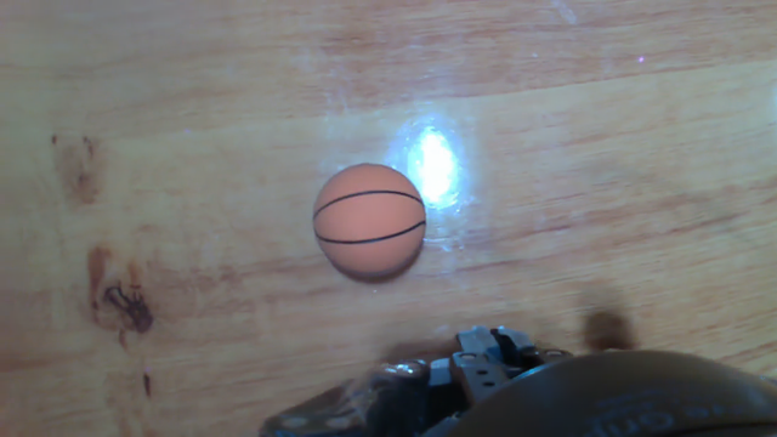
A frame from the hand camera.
the basketball width - 6 cm.
viewer distance to the basketball - 27 cm.
